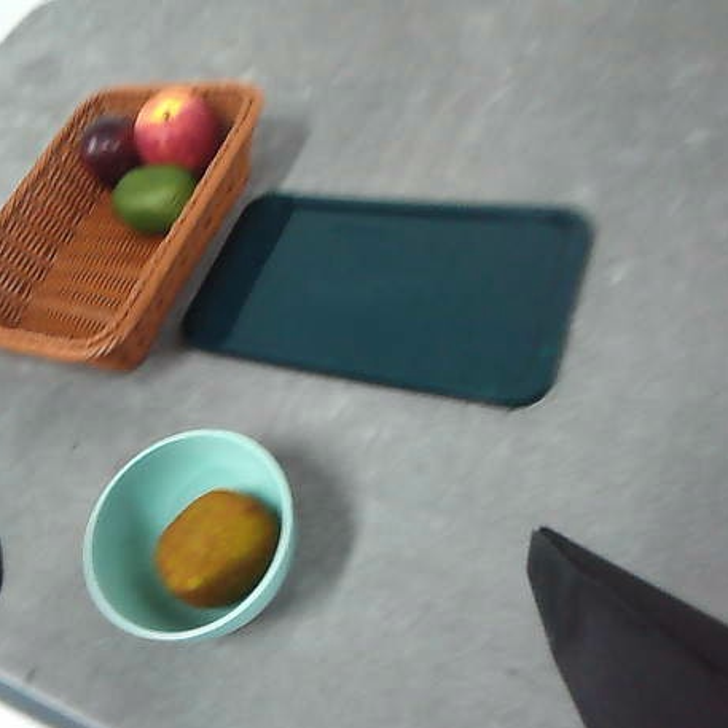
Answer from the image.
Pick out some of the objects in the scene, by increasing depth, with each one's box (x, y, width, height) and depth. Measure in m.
mint green bowl: [83, 430, 213, 212]; 0.423 m
dark green tray: [185, 194, 406, 212]; 0.476 m
green avocado: [112, 164, 84, 70]; 0.565 m
red apple: [134, 88, 89, 87]; 0.575 m
red apple: [80, 115, 60, 71]; 0.605 m

